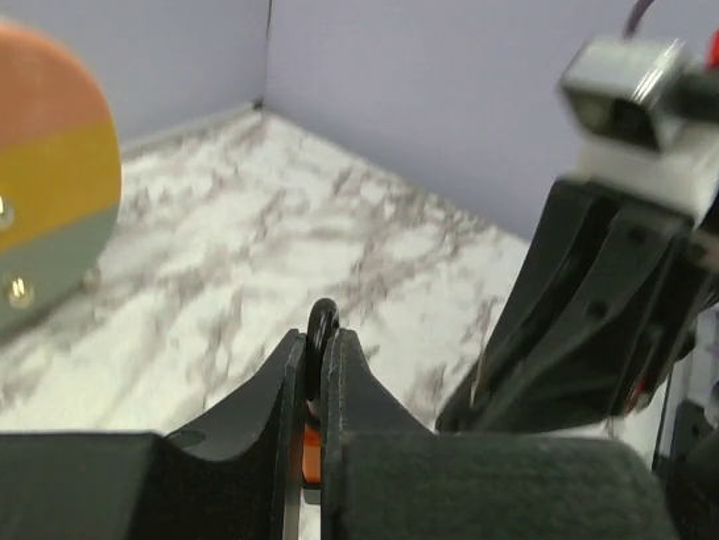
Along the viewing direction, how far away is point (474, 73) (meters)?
0.718 meters.
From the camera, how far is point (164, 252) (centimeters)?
56.1 centimeters.
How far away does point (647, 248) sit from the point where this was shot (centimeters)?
20.2 centimeters.
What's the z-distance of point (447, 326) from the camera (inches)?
22.4 inches.
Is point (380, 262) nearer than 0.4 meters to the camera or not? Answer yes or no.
No.
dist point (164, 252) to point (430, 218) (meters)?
0.363 meters.
